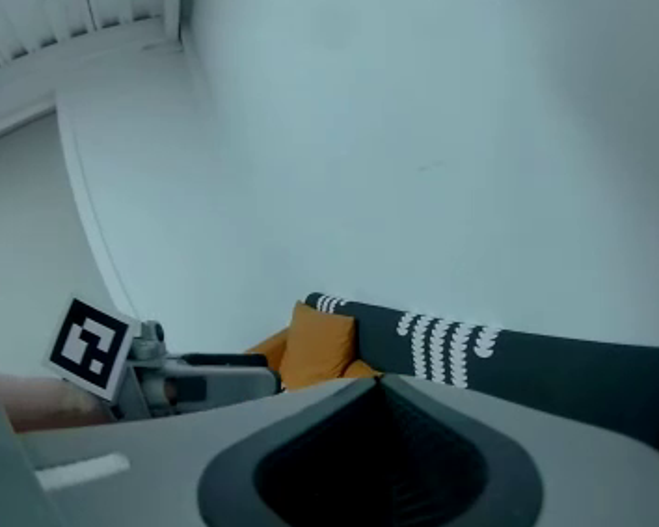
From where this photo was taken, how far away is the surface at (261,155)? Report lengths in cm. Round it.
123 centimeters, roughly.

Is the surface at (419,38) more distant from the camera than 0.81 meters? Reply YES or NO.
NO

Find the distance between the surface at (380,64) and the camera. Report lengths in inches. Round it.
Looks like 20 inches.

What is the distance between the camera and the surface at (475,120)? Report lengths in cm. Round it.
38 centimeters.

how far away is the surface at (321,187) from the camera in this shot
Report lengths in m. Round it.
Around 0.90 meters.

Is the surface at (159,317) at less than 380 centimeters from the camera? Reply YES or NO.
YES

